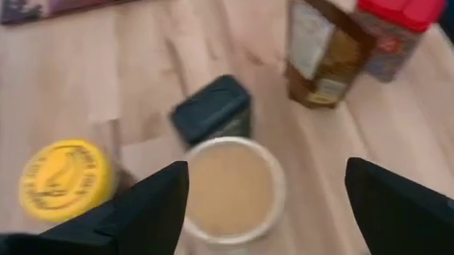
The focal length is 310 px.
the yellow-lidded jar fingertip range	11.9 cm
